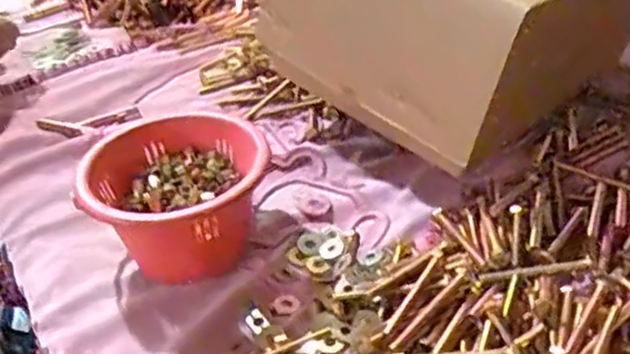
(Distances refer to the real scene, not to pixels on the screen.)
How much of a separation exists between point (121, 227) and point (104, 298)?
8.7 centimetres

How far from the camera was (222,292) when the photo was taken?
623 millimetres

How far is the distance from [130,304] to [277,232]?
15.9 cm

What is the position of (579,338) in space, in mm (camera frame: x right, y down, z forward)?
(210, 128, 529)

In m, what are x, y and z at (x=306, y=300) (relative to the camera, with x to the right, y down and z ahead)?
(-0.008, 0.113, 0.612)

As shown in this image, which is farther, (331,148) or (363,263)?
(331,148)

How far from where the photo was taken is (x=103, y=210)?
1.915ft

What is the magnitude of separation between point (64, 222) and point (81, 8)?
541 mm

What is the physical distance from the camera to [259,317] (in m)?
0.602

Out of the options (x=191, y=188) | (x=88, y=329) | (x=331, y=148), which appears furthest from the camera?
(x=331, y=148)

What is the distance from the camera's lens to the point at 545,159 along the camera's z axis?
73.2cm

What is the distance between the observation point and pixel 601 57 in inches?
34.49

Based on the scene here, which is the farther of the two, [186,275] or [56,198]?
[56,198]

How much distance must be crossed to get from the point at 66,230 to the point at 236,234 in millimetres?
200

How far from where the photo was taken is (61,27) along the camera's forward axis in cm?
107.9

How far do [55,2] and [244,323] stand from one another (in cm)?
81.7

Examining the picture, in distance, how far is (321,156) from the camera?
77.0 cm

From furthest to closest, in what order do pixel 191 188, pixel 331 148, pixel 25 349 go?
pixel 25 349 > pixel 331 148 > pixel 191 188

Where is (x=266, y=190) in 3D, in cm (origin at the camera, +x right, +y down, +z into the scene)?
(-5.3, 1.4, 73.2)

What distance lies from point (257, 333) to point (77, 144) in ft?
1.197

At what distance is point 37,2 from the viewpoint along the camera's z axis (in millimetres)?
1187

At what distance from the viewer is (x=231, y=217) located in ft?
2.055

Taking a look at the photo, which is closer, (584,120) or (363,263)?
(363,263)
